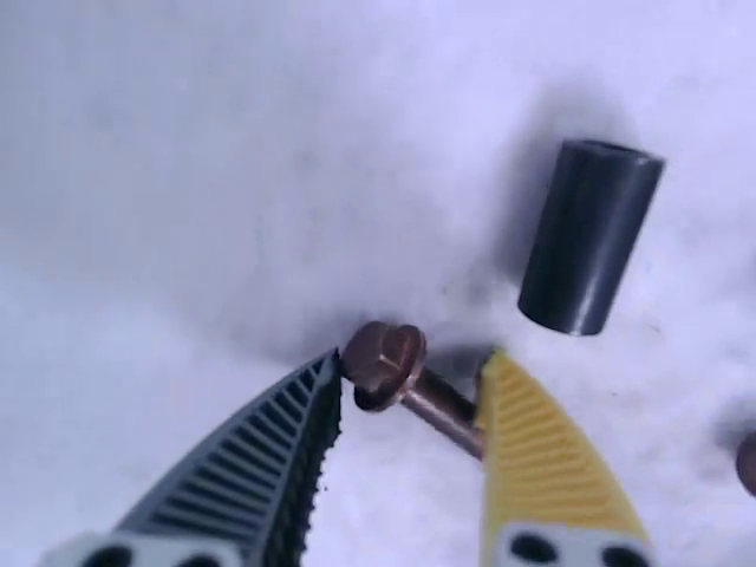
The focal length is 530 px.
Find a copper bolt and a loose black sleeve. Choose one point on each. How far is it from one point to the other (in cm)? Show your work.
Copper bolt: pixel (402, 383), depth ≈ 11.0 cm
Loose black sleeve: pixel (590, 236), depth ≈ 10.0 cm
Offset across the image ≈ 4.6 cm
Depth offset = 11.0 − 10.0 = 1.0 cm
Total distance = √(offset across the image² + depth offset²) = √(4.6² + 1.0²) = 4.7 cm
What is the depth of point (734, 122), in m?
0.108
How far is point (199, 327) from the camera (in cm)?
12.2
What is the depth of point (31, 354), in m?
0.123
